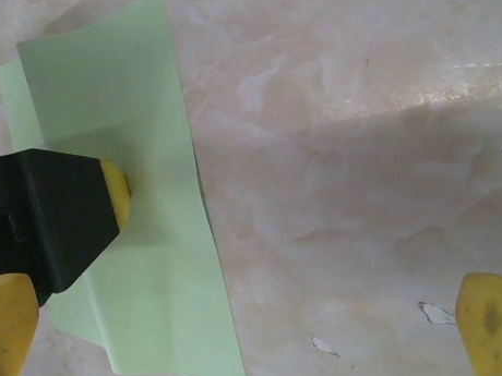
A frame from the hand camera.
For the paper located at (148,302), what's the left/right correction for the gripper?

Close to 5.4 centimeters left.

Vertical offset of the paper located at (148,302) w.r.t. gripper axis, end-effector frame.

Just 11.8 centimeters down.

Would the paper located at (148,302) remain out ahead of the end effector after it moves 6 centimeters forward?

Yes

